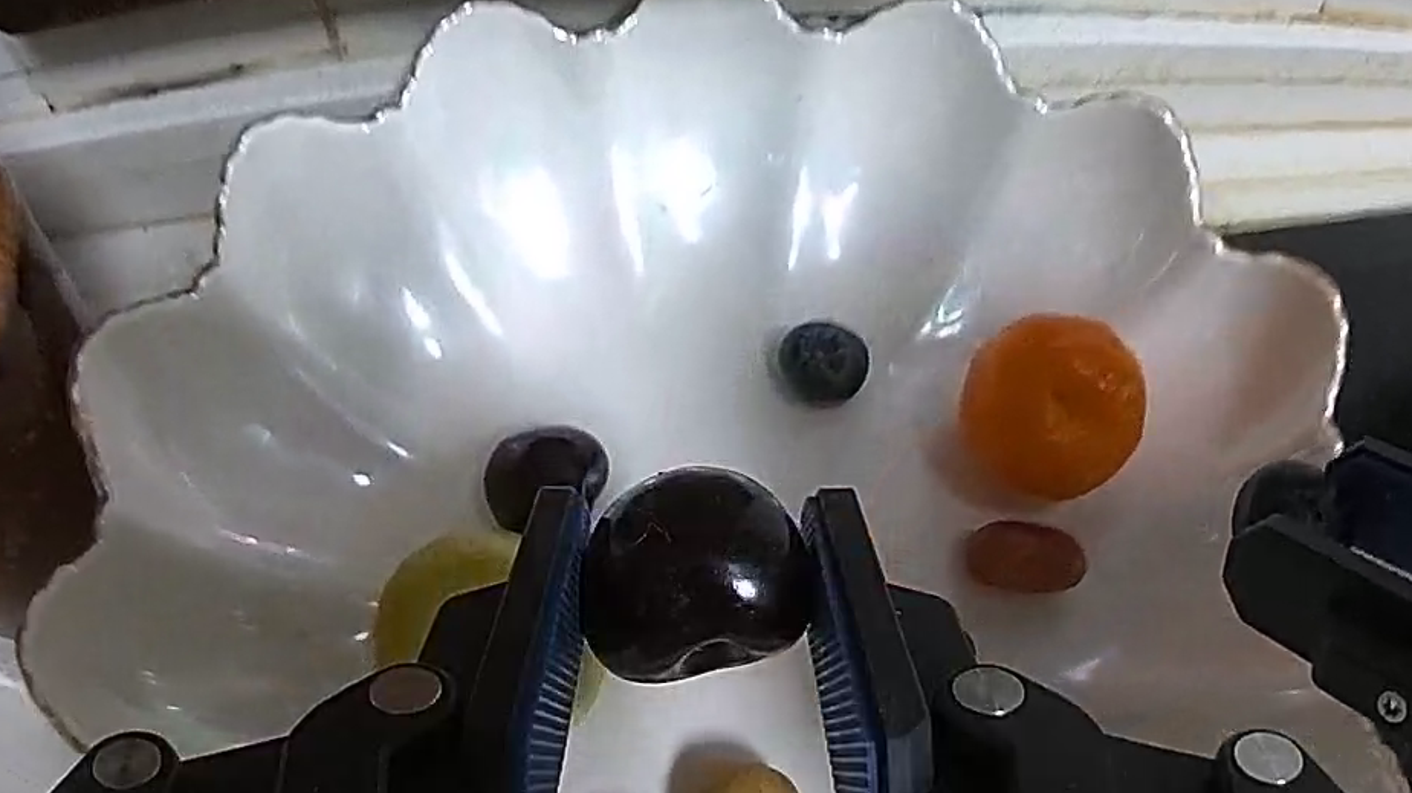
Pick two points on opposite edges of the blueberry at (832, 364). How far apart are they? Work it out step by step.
Actual size ~ 2.4 cm
Endpoints: (774, 364), (870, 364)
Size in pixels = 870 - 774 = 96 px
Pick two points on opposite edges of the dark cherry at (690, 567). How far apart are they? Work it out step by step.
Actual size ~ 2.5 cm
Endpoints: (667, 471), (715, 671)
Size in pixels = sqrt((715 - 667)**2 + (671 - 471)**2) = 206 px
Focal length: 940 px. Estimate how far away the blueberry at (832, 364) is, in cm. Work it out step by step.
Depth = focal length * actual size / size in pixels = 940 * 2.4 / 96 = 23.5 cm
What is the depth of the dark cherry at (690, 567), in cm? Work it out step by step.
Depth = focal length * actual size / size in pixels = 940 * 2.5 / 206 = 11.4 cm
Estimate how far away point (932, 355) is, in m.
0.242
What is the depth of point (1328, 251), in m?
0.272
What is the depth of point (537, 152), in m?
0.238
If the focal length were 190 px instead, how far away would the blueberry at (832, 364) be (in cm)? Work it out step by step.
Depth = focal length * actual size / size in pixels = 190 * 2.4 / 96 = 4.8 cm
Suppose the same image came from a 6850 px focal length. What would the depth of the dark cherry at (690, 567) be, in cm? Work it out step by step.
Depth = focal length * actual size / size in pixels = 6850 * 2.5 / 206 = 83.1 cm
